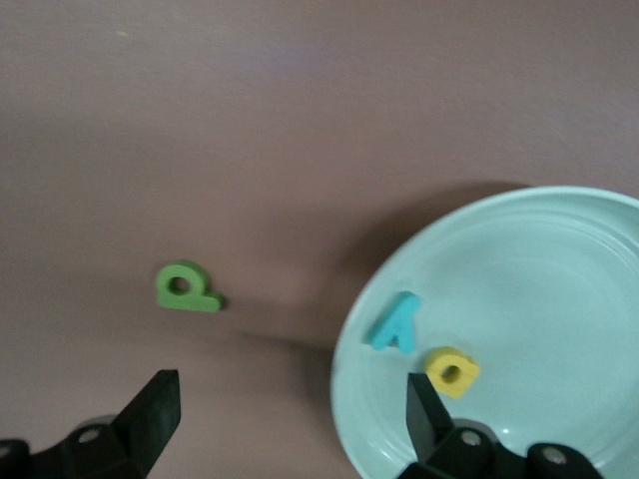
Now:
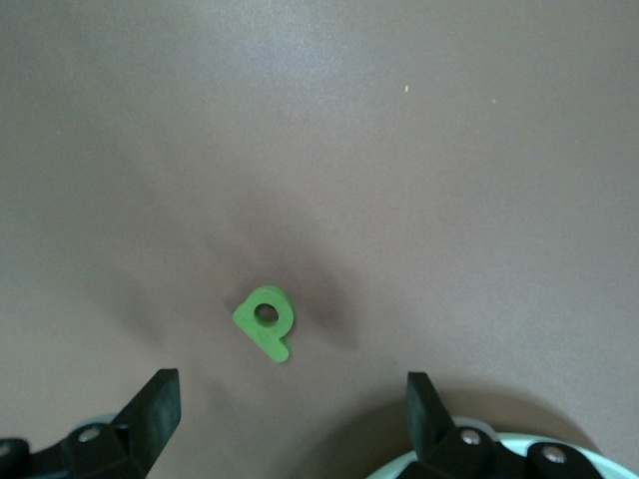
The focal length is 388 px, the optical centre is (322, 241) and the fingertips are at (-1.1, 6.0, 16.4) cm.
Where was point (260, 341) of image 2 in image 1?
[189, 305]
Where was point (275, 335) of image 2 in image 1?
[197, 295]
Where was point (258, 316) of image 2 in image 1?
[175, 290]
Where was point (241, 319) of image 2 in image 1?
[164, 301]
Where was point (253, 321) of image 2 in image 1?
[173, 297]
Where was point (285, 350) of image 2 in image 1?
[214, 300]
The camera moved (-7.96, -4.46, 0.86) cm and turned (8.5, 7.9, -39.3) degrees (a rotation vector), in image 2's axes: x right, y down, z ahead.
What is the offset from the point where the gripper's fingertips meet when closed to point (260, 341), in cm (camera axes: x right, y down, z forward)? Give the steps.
In image 1: (189, 305)
Lens distortion: small
With the camera's turn undone = (189, 305) rotated by (-8.5, -7.9, 39.3) degrees = (95, 240)
Parallax in x = 95 − 260 = -165 px
Pixels from centre = 95 − 322 = -227 px
Depth = (focal length × move right − pixels from centre × move ahead) / parallax = (388 × (-7.96) − (-227) × 0.86) / (-165) = (-3088.48 − (-195.22)) / (-165) = -2893.26 / (-165) = 17.5 cm
Right of the camera = (x − centre x) × depth / focal length = (260 − 322) × 17.5 / 388 = -2.8 cm
Down from the camera = (y − centre y) × depth / focal length = (341 − 241) × 17.5 / 388 = 4.5 cm
From the fingertips = (right, down, depth) − fingertips = (-2.8, 4.5, 17.5) − (-1.1, 6.0, 16.4) = (-1.7, -1.5, 1.1) cm
Between the fingers? maybe
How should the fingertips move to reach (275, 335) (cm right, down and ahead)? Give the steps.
In image 1: (197, 295)
Lens distortion: small
With the camera's turn undone = (197, 295) rotated by (-8.5, -7.9, 39.3) degrees = (110, 237)
Parallax in x = 110 − 275 = -165 px
Pixels from centre = 110 − 322 = -212 px
Depth = (focal length × move right − pixels from centre × move ahead) / parallax = (388 × (-7.96) − (-212) × 0.86) / (-165) = (-3088.48 − (-182.32)) / (-165) = -2906.16 / (-165) = 17.6 cm
Right of the camera = (x − centre x) × depth / focal length = (275 − 322) × 17.6 / 388 = -2.1 cm
Down from the camera = (y − centre y) × depth / focal length = (335 − 241) × 17.6 / 388 = 4.3 cm
From the fingertips = (right, down, depth) − fingertips = (-2.1, 4.3, 17.6) − (-1.1, 6.0, 16.4) = (-1.0, -1.7, 1.2) cm
Between the fingers? maybe
